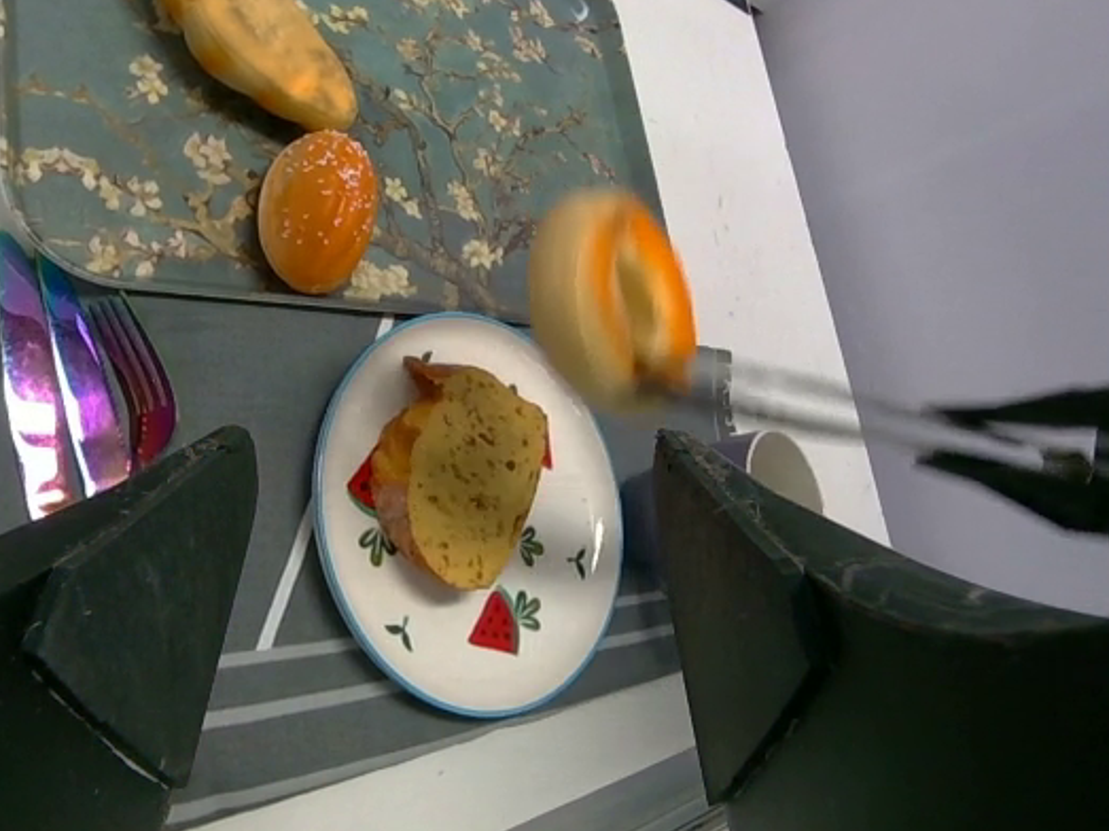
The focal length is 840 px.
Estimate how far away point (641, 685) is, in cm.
49.8
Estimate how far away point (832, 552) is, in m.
0.09
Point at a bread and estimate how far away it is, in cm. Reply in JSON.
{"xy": [249, 32], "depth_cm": 38.1}
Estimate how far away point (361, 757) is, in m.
0.36
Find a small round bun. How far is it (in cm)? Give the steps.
Position in the image: (319, 196)
Edges: (300, 292), (332, 132)
Apparent span = sqrt((332 - 300)**2 + (292 - 132)**2) = 163 px
True span ~ 7.9 cm
Distance from the camera = focal length * true span / apparent span = 840 * 7.9 / 163 = 40.7 cm
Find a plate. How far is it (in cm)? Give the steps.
Position in the image: (493, 651)
Edges: (467, 314), (467, 715)
Apparent span = 715 - 314 = 401 px
True span ~ 20.3 cm
Distance from the camera = focal length * true span / apparent span = 840 * 20.3 / 401 = 42.5 cm
